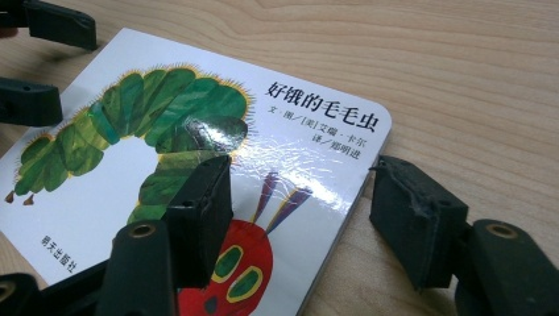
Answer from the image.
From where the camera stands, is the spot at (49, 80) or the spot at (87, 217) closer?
The spot at (87, 217).
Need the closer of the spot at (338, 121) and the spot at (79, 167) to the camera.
The spot at (338, 121).
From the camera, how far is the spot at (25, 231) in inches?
5.1 inches.
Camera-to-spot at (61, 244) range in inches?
4.8 inches.
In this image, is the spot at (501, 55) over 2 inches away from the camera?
Yes.
